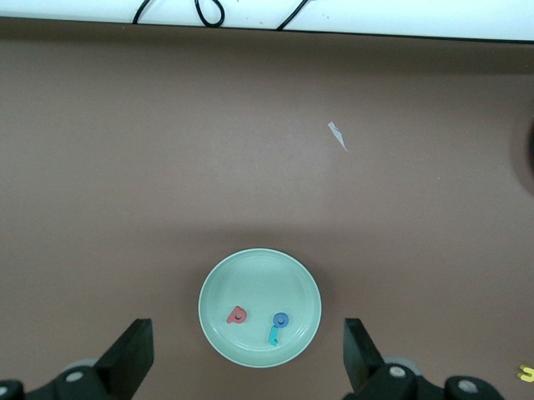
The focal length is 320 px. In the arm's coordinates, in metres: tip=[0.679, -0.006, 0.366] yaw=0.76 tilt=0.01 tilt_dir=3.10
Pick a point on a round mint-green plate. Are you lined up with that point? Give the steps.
Round mint-green plate: at (262, 281)
Going straight down, the gripper lands at: (265, 223)
Gap right in the picture: about -0.007 m
Gap up in the picture: about -0.095 m
Picture right, in the arm's axes = (cos(yaw), sin(yaw)) = (cos(0.76), sin(0.76)) = (0.725, 0.689)
Picture up, in the arm's axes = (-sin(yaw), cos(yaw)) = (-0.689, 0.725)
Move = gap right * picture right + gap up * picture up = -0.007 * (0.725, 0.689) + (-0.095) * (-0.689, 0.725) = (0.060, -0.074) m
Goal = tip + move = (0.679, -0.006) + (0.060, -0.074) = (0.739, -0.080) m
Length of the move = sqrt(0.060^2 + (-0.074)^2) = 0.095 m
Lined up (within 0.02 m)? 0.095 >= 0.02, so no
